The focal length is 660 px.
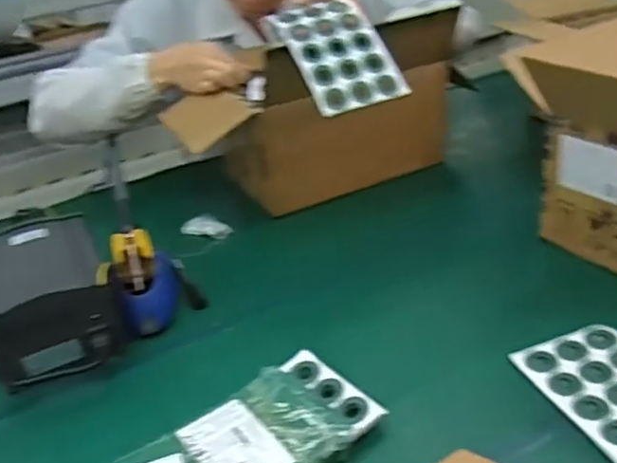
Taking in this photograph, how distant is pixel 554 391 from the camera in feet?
1.93

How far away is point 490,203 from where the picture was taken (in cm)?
90.0

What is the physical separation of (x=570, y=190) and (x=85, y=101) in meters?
0.70

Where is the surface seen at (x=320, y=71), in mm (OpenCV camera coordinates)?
(14, -186, 777)

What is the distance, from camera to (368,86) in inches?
30.48

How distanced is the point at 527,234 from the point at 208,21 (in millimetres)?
635

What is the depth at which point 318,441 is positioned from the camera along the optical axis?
54.0 centimetres

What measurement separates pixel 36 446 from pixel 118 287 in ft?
0.64

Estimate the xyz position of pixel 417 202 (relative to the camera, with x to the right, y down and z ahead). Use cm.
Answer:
(15.7, -4.2, 95.5)

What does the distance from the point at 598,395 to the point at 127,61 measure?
0.78 meters

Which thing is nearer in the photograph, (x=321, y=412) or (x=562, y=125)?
(x=321, y=412)

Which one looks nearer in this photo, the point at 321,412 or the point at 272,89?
the point at 321,412

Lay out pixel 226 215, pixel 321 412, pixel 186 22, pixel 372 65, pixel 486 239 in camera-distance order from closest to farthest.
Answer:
pixel 321 412
pixel 372 65
pixel 486 239
pixel 226 215
pixel 186 22

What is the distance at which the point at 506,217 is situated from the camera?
2.852 feet

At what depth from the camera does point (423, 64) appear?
92.3 centimetres

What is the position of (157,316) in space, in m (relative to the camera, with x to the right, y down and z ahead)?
(-0.167, 0.094, 0.729)

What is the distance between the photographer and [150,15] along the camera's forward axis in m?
1.05

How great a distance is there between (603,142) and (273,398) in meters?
0.42

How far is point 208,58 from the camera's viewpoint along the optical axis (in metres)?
0.93

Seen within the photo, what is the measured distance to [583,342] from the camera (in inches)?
24.79

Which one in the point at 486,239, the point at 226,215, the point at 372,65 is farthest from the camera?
the point at 226,215

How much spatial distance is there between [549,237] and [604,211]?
3.62 inches

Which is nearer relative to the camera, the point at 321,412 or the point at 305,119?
the point at 321,412
